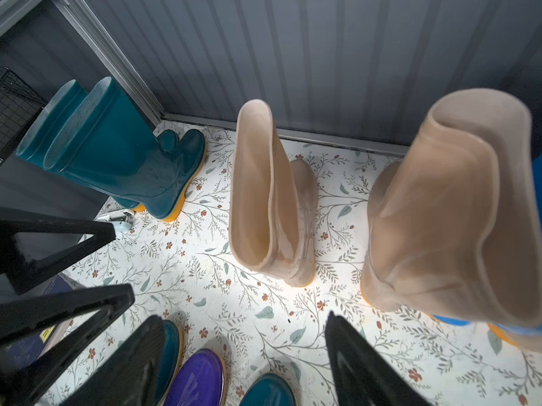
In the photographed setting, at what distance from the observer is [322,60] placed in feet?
1.363

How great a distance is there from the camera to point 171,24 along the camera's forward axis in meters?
0.461

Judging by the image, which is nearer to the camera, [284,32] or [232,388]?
[232,388]

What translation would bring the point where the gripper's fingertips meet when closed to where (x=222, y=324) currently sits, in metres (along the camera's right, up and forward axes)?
(-0.082, -0.157, 0.316)

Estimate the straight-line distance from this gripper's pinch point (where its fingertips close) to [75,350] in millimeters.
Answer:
107

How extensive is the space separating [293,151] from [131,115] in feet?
1.126

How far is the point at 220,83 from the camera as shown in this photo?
1.814 ft

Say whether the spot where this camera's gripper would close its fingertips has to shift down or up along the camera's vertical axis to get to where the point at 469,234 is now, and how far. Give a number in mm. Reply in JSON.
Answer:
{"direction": "up", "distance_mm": 31}

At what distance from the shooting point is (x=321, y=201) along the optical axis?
0.476 m

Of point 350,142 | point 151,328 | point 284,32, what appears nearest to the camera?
point 151,328

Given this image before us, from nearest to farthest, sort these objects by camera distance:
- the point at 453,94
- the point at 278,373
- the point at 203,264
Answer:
the point at 453,94 → the point at 278,373 → the point at 203,264

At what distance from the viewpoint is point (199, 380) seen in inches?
13.46

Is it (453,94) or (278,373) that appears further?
(278,373)

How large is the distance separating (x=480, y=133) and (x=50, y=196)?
31.64 inches

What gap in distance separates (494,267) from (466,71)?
33.5 centimetres

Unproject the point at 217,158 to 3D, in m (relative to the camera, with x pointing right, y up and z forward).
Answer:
(-0.146, 0.111, 0.594)

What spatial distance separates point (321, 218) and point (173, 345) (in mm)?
345

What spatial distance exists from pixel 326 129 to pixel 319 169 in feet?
0.351

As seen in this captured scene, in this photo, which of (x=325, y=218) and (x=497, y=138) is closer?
(x=497, y=138)

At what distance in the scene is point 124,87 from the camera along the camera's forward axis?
2.100 ft

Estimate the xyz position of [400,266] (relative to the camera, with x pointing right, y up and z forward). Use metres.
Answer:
(0.129, -0.059, 0.247)

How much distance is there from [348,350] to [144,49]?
71.8 cm

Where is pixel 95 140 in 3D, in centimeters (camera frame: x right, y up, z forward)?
(-27.5, 9.1, 32.8)

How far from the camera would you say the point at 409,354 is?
0.348 m

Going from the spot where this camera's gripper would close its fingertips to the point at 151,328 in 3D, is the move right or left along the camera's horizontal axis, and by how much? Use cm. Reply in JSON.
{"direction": "left", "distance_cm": 3.5}

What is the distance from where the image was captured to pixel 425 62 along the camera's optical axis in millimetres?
364

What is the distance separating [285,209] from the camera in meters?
0.214
